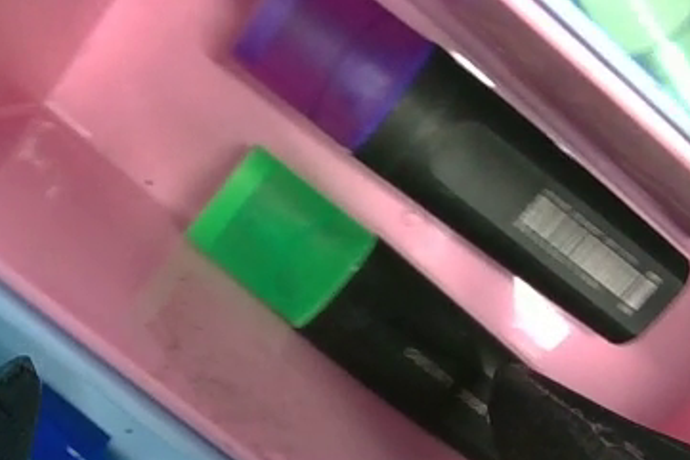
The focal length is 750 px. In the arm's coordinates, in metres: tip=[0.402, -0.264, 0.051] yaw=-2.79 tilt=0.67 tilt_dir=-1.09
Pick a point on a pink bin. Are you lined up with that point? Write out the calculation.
Pink bin: pixel (46, 96)
Where the gripper would land if lowered vertically: (271, 378)
Error right in the picture ≈ -0.052 m
Error up in the picture ≈ 0.055 m
Picture right, in the arm's axes = (cos(yaw), sin(yaw)) = (cos(-2.79), sin(-2.79)) = (-0.939, -0.344)
Picture up, in the arm's axes = (-sin(yaw), cos(yaw)) = (0.344, -0.939)
Move = error right × picture right + error up × picture up = -0.052 × (-0.939, -0.344) + 0.055 × (0.344, -0.939) = (0.068, -0.034) m
Goal = tip + move = (0.402, -0.264) + (0.068, -0.034) = (0.470, -0.298) m
Distance to move = √(0.068² + (-0.034)²) = 0.076 m
Lined up (within 0.02 m)? 0.076 ≥ 0.02, so no
